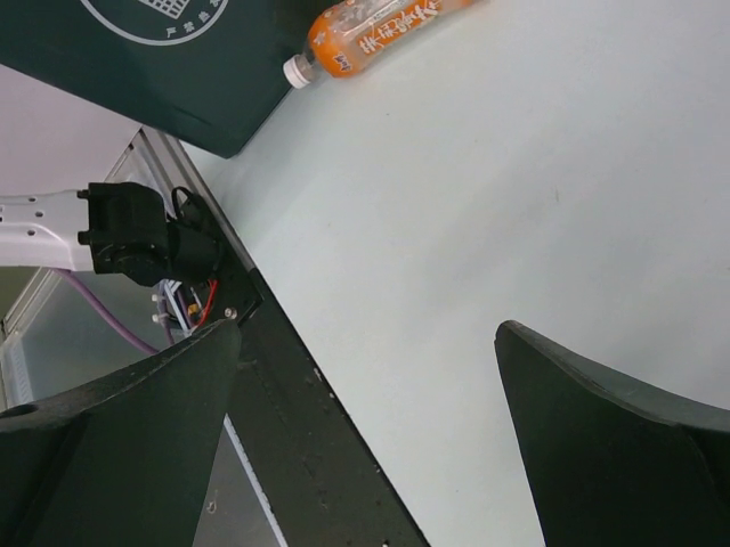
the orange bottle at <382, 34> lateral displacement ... 13 millimetres to the right
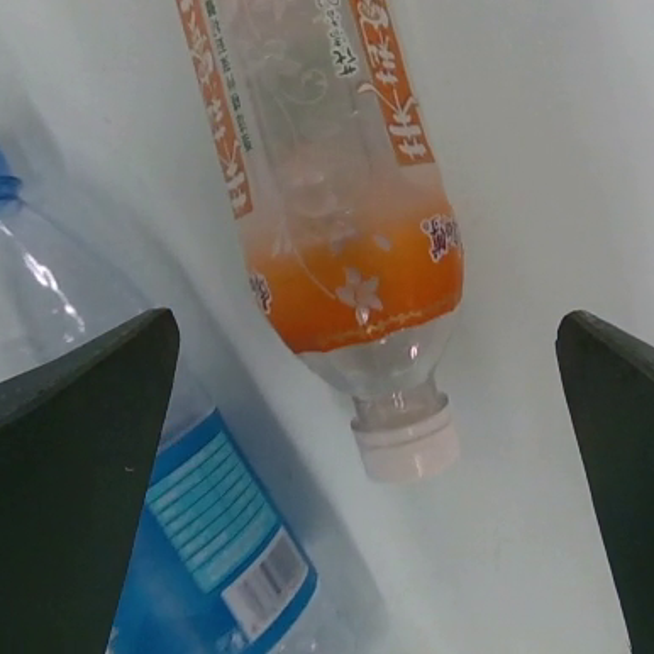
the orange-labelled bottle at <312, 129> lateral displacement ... 14 millimetres to the left
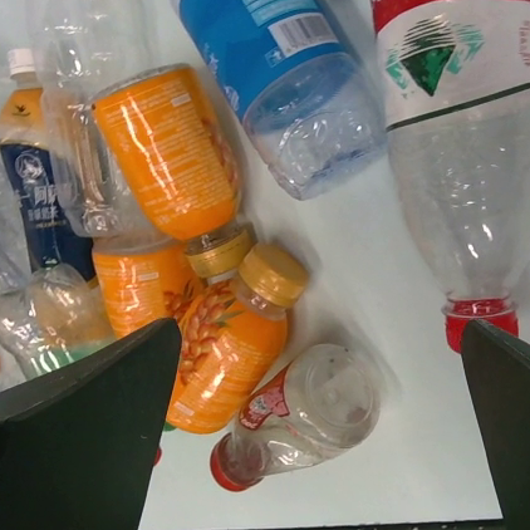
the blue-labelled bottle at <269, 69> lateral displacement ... 22 millimetres to the left
